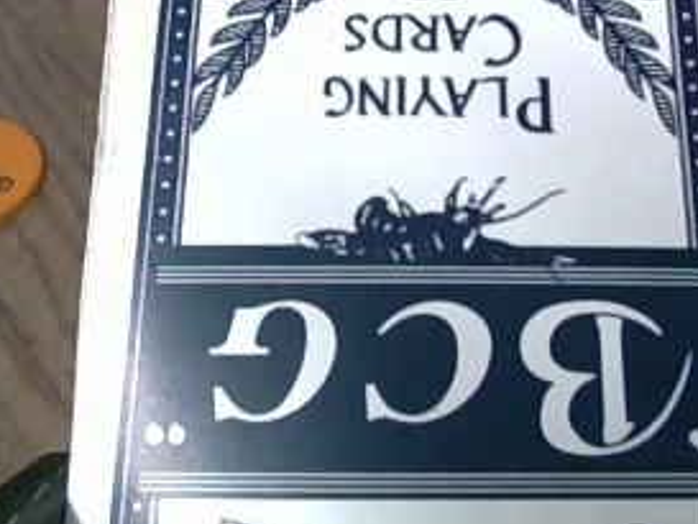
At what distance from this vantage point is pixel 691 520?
0.082 m

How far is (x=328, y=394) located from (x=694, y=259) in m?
0.035

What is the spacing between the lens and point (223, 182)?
91mm

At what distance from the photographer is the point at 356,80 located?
94mm

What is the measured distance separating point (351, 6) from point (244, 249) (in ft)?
0.086

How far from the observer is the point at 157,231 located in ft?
0.297

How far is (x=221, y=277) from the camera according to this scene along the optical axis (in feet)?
0.293

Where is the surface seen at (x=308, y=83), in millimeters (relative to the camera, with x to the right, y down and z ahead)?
(-4, -17, 94)

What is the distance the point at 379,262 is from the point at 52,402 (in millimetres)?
215

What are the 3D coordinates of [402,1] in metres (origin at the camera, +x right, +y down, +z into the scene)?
(0.005, -0.025, 0.095)

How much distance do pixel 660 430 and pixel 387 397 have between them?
0.076 ft

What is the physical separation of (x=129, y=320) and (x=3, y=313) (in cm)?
22.7

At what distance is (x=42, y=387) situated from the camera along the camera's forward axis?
286mm

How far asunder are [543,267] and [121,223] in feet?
0.124

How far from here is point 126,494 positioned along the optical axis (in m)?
0.085

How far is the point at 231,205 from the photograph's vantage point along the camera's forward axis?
91 millimetres

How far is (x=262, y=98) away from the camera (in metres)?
0.093

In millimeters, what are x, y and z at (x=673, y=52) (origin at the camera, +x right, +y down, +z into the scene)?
(31, -20, 93)
